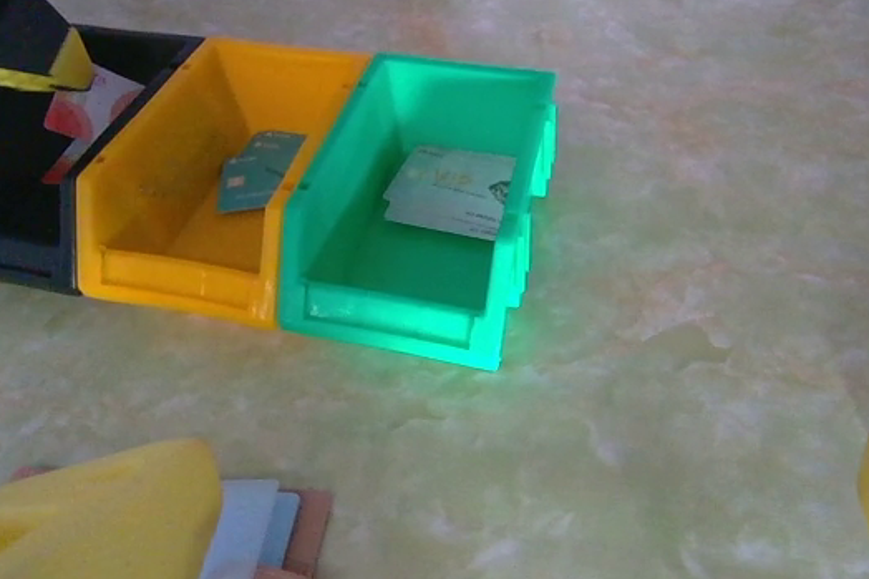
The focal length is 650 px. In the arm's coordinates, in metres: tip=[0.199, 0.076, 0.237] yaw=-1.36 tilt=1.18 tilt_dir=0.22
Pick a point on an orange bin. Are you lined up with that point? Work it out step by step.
Orange bin: at (133, 259)
Where the gripper would land if lowered straight down: below the image
Offset right in the image: about -0.223 m
Offset up in the image: about 0.187 m
Image right, in the arm's axes = (cos(yaw), sin(yaw)) = (cos(-1.36), sin(-1.36)) = (0.209, -0.978)
Image up, in the arm's axes = (-sin(yaw), cos(yaw)) = (0.978, 0.209)
Move = offset right * image right + offset up * image up = -0.223 * (0.209, -0.978) + 0.187 * (0.978, 0.209) = (0.136, 0.257) m
Goal = tip + move = (0.199, 0.076) + (0.136, 0.257) = (0.335, 0.333) m
Length of the move = sqrt(0.136^2 + 0.257^2) = 0.291 m
Lined up (within 0.02 m)? 0.291 >= 0.02, so no
